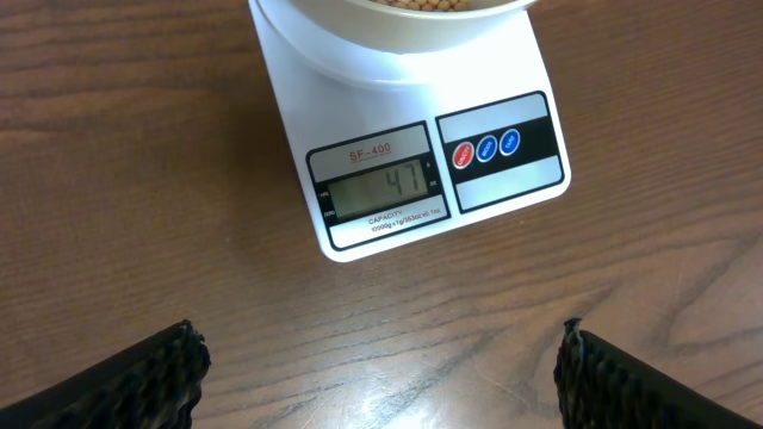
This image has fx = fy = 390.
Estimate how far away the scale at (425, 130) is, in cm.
21.8
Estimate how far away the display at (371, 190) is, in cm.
20.9
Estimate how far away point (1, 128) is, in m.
0.203
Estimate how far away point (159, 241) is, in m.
0.208
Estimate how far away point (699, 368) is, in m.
0.241
